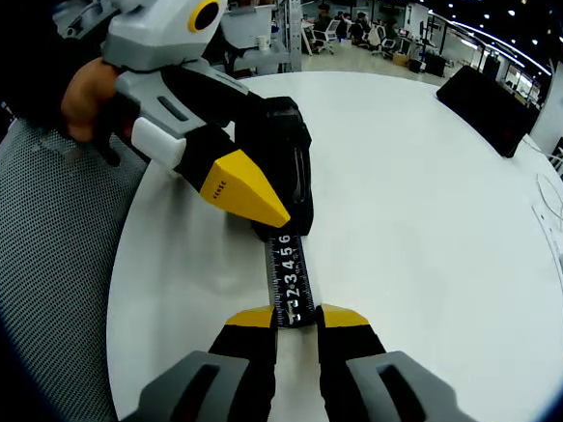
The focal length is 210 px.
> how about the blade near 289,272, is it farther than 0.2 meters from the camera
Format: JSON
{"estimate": false}
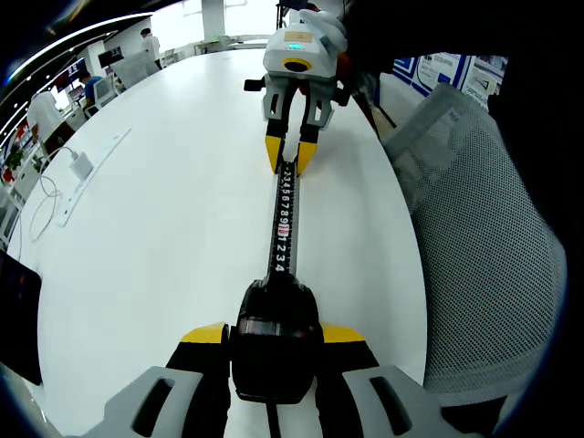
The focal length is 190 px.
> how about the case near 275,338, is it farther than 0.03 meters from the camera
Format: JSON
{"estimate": true}
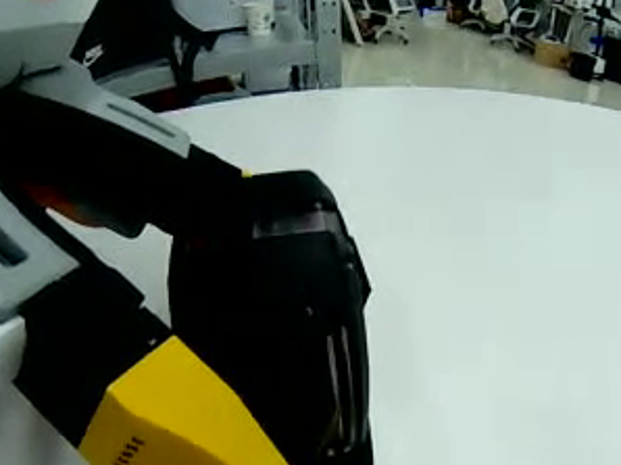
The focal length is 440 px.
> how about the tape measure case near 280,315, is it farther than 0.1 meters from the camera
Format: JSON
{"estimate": false}
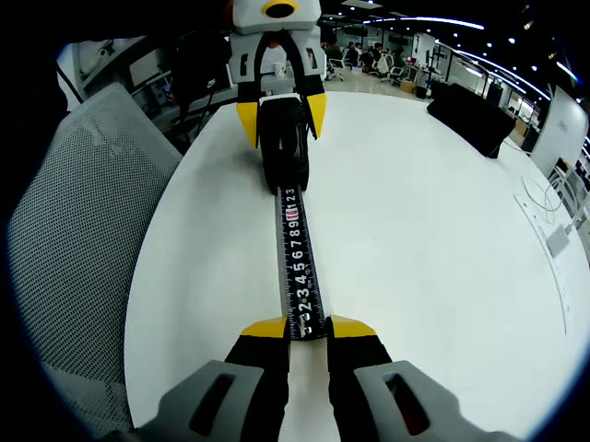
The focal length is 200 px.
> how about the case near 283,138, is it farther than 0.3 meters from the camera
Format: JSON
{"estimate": false}
